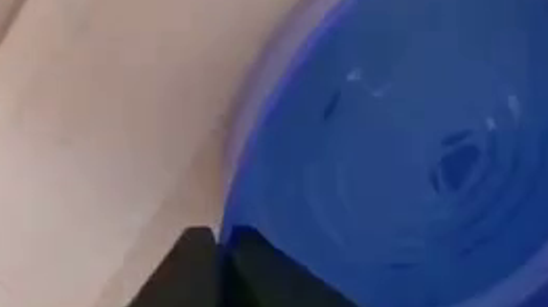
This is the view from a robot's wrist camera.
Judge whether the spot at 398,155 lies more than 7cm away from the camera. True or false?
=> true
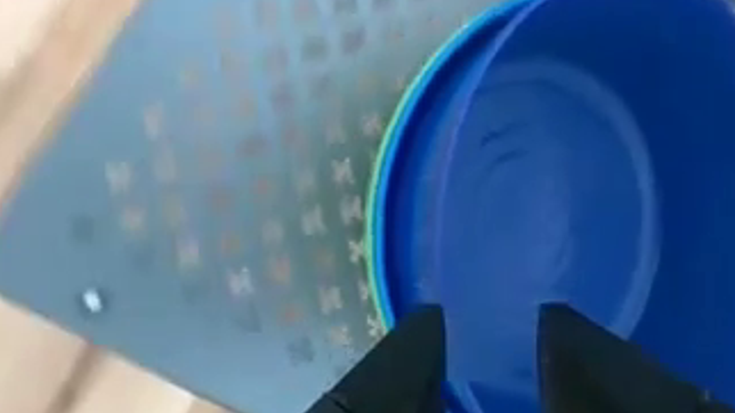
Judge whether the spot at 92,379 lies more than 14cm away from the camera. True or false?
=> true
